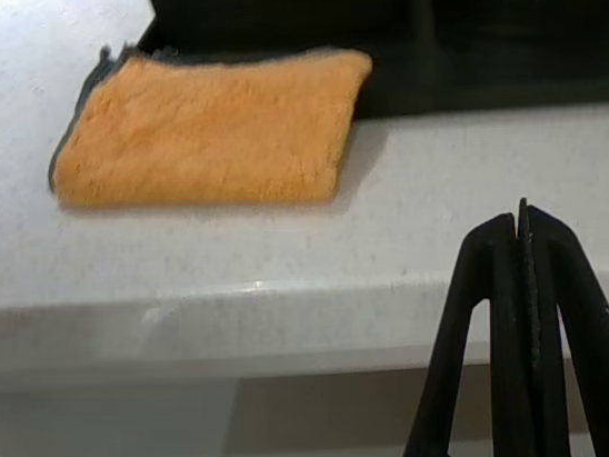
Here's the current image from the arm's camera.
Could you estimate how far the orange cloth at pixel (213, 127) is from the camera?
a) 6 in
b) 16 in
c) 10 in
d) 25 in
b
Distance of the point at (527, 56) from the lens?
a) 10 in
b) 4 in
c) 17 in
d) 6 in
c
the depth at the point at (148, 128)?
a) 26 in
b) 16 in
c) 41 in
b
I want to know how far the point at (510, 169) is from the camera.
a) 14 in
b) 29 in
a
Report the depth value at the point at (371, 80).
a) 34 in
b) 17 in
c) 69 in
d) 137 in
b
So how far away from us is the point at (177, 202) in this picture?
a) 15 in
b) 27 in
a
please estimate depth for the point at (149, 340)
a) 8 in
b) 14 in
b
